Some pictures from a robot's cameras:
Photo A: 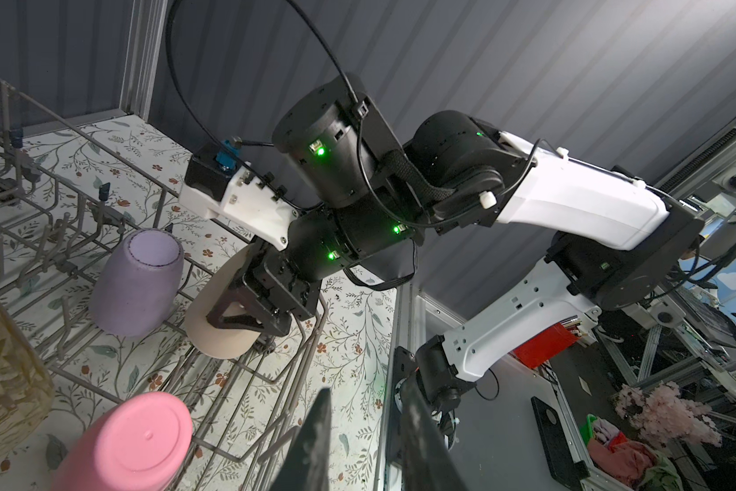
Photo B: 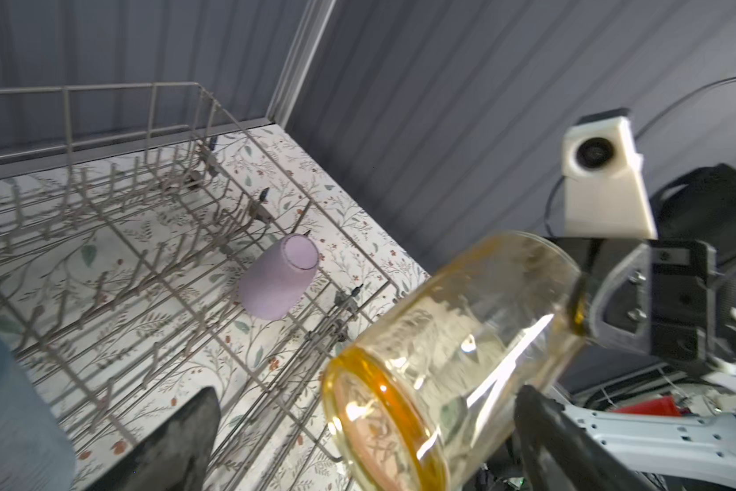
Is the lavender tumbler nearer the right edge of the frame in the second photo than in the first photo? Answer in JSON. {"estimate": "yes"}
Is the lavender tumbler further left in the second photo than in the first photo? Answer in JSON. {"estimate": "no"}
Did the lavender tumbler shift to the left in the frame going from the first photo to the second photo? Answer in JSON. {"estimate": "no"}
